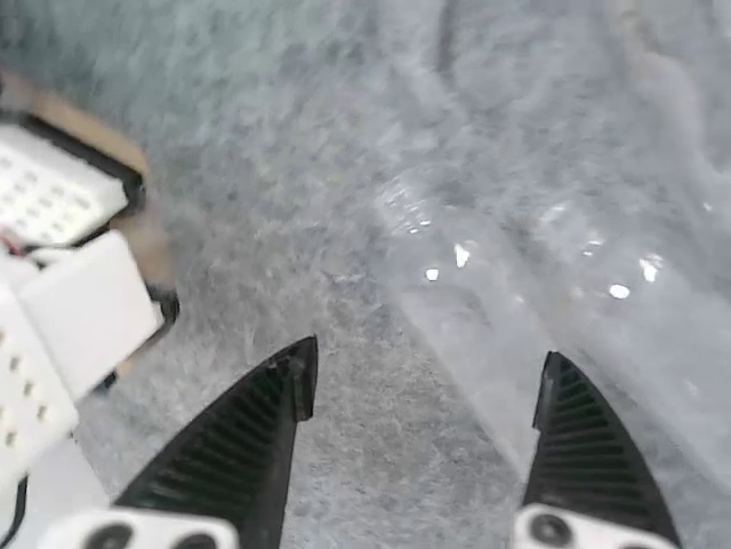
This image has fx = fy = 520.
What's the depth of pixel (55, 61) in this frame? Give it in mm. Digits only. 176
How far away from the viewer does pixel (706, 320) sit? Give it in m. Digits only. 0.181
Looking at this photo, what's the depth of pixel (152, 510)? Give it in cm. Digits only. 7.8
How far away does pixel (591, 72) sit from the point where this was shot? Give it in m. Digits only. 0.150
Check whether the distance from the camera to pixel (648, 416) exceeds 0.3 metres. no
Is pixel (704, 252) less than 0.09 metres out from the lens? no
